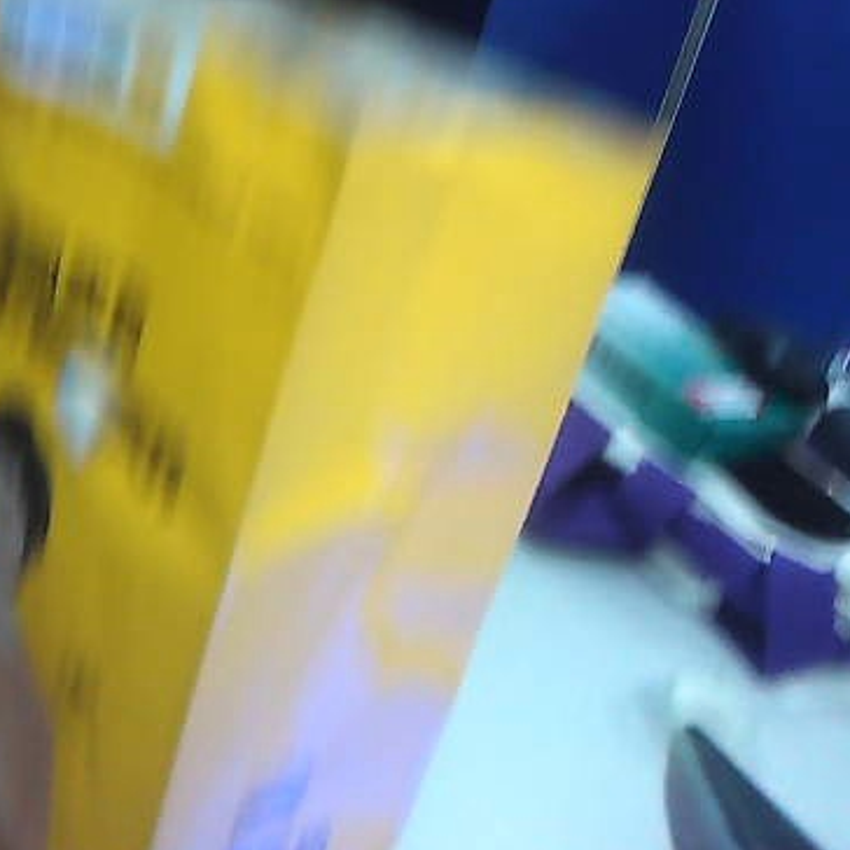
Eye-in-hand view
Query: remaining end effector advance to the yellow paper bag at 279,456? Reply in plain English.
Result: The along-axis distance from the fingertips to the yellow paper bag at 279,456 works out to 8.5cm.
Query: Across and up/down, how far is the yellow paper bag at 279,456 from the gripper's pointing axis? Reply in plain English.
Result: The alignment correction needed for the yellow paper bag at 279,456 in the end effector's frame is 0.7cm to the left and 3.2cm down.
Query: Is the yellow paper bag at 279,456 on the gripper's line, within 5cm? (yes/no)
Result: yes
